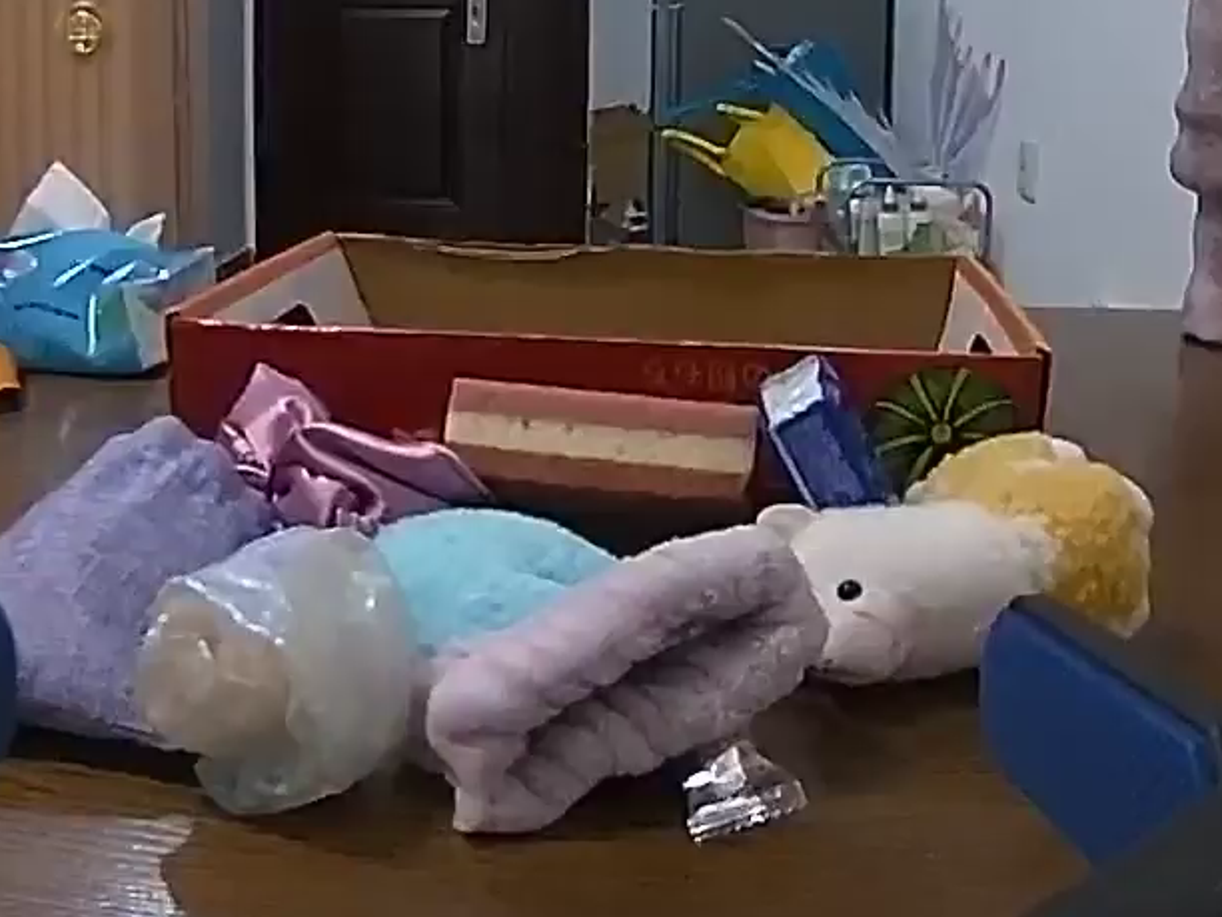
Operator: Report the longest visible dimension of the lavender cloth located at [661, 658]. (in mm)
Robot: 96
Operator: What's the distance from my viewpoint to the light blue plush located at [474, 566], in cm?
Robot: 40
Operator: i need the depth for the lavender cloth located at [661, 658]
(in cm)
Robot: 34
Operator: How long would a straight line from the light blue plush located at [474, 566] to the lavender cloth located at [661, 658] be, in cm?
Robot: 8
